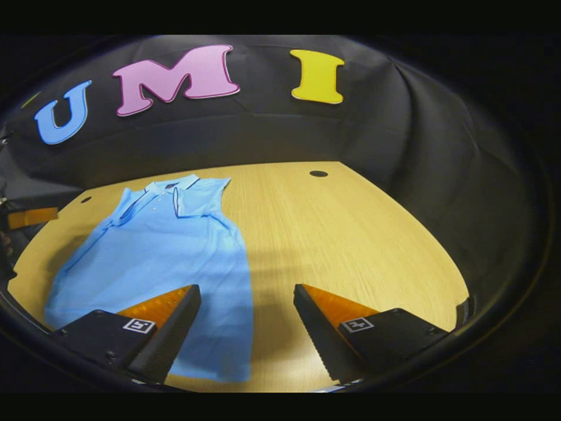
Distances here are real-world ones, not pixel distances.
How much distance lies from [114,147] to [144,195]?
30.1 centimetres

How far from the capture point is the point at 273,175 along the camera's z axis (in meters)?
0.535

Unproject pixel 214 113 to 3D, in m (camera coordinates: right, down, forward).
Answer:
(-0.181, -0.350, 0.439)

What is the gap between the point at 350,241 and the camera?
11.18 inches

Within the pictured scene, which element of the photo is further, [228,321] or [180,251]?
[180,251]

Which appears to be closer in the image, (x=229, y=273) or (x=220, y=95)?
(x=229, y=273)

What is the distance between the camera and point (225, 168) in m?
0.591

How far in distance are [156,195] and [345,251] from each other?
491 mm

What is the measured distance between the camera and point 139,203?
0.362 m

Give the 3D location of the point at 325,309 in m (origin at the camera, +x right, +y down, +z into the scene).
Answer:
(0.034, 0.072, 0.097)

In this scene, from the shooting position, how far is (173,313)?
7.5 cm

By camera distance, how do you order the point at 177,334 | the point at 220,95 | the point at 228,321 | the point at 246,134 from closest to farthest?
the point at 177,334, the point at 228,321, the point at 220,95, the point at 246,134

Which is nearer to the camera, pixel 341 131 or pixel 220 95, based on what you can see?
pixel 220 95

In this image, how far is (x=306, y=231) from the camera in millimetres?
306

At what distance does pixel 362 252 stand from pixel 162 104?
660 mm

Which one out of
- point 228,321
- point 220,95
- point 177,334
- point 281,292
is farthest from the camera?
point 220,95

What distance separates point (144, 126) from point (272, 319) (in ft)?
2.175

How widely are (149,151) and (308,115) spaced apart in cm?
57.6

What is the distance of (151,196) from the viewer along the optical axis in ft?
1.316

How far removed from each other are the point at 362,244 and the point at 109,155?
0.842 m

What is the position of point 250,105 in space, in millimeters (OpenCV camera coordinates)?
(-68, -375, 447)

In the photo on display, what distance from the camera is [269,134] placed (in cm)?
55.3

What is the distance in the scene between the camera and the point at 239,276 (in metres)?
0.216
